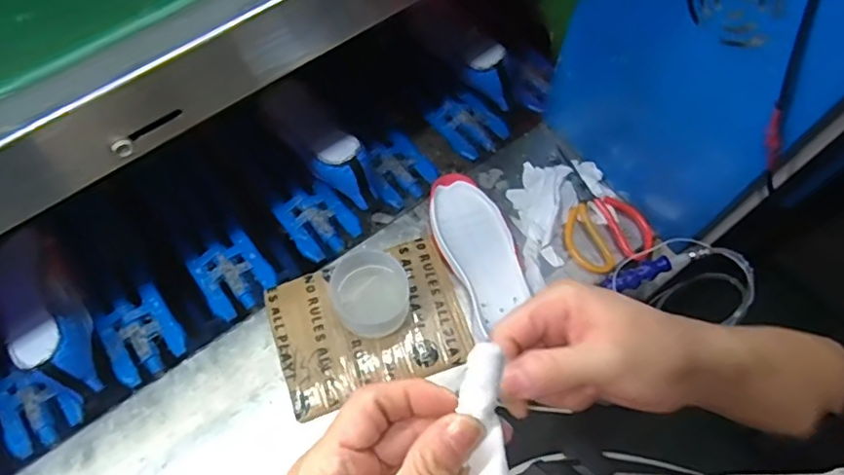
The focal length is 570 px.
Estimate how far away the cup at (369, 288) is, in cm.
71.5
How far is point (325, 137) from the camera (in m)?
0.792
